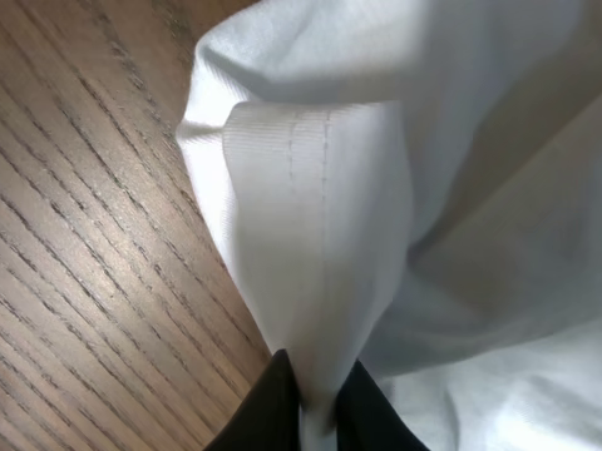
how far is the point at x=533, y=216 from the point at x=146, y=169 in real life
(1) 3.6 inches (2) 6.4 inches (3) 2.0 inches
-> (1) 3.6 inches
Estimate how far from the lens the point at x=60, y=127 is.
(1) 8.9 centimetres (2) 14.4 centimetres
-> (1) 8.9 centimetres
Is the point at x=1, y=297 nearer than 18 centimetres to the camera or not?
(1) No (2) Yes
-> (2) Yes
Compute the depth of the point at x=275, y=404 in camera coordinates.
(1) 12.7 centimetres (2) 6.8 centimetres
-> (2) 6.8 centimetres
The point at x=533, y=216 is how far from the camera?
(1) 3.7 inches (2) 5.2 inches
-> (1) 3.7 inches
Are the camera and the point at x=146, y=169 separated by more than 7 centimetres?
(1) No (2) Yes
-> (2) Yes
